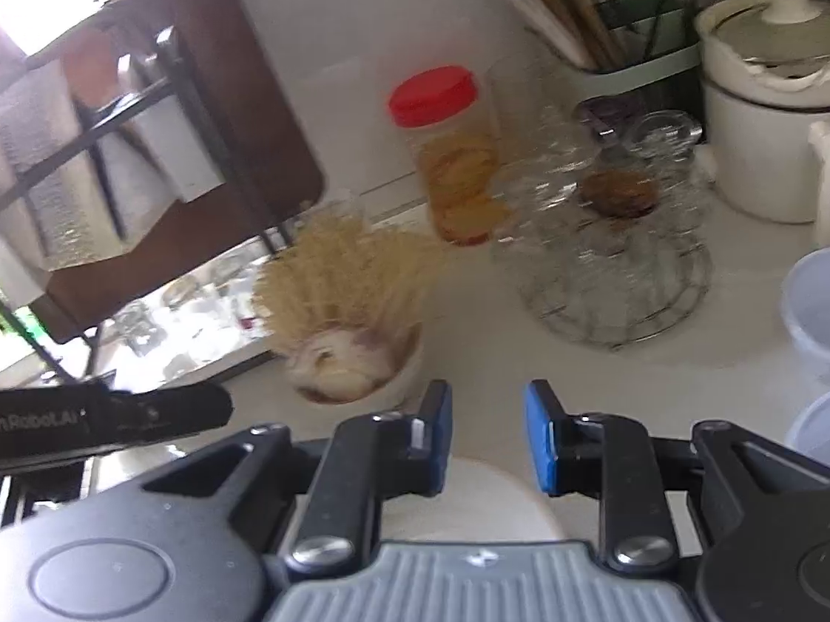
Compared with the left side of the image, does the right side show less or more of the white pot at <762, 112>? -> More.
If I add a logo on one half, which half keeps it off the white pot at <762, 112>, right or left? -> Left.
